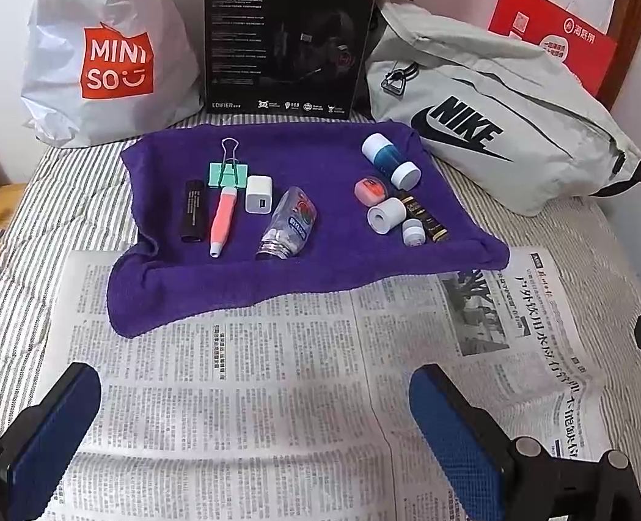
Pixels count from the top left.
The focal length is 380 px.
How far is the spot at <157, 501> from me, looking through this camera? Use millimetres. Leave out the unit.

197

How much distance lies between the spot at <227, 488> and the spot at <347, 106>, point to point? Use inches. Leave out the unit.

19.5

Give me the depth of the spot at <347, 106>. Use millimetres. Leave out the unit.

517

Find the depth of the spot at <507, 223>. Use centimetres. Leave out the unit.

45.6

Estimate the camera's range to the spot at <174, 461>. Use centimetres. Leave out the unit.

22.0

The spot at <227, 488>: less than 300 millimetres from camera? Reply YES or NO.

YES

